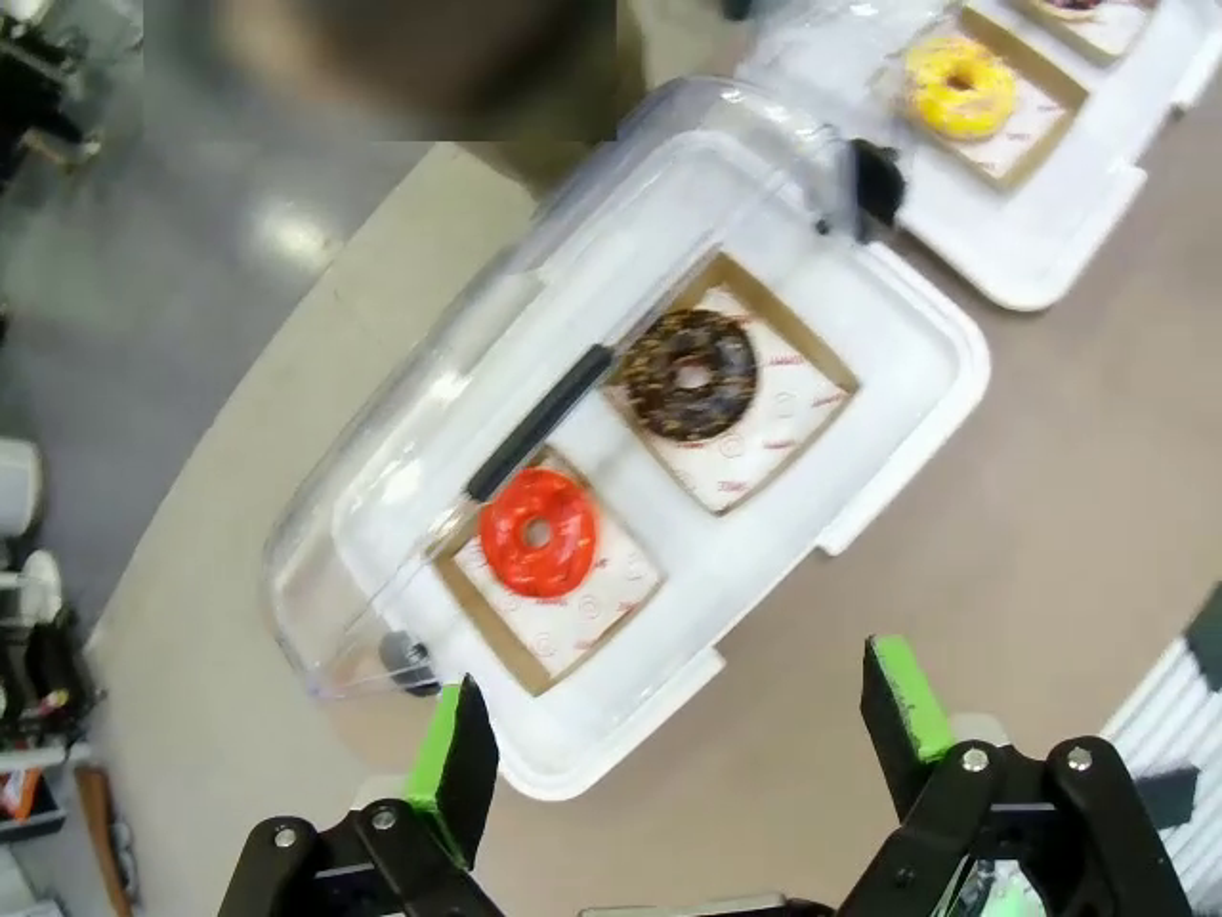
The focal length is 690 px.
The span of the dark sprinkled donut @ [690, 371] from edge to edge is 9.3 centimeters.
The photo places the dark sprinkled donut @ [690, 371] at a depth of 46.9 centimeters.
